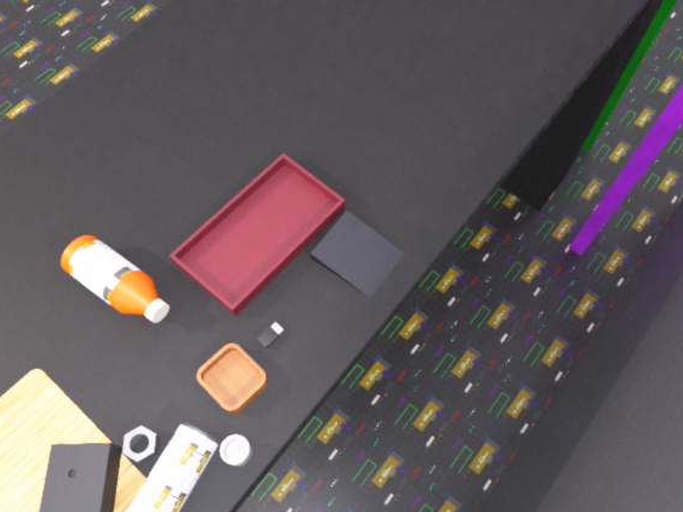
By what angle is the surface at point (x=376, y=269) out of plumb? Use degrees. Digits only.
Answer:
81
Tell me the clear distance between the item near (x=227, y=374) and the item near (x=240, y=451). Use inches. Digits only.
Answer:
1.3
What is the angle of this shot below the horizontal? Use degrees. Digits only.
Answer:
64
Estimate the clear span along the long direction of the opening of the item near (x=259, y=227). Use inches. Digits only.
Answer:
8.8
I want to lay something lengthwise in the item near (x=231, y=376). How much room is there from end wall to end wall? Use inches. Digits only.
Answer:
2.6
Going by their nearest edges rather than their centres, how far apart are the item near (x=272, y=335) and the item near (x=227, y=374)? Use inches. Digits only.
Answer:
1.0
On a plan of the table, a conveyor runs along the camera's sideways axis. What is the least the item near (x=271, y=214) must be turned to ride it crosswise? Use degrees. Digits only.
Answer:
45
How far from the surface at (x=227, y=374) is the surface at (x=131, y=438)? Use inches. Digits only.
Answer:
5.5
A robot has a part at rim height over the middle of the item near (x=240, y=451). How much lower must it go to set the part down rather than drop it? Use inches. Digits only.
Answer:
0.9
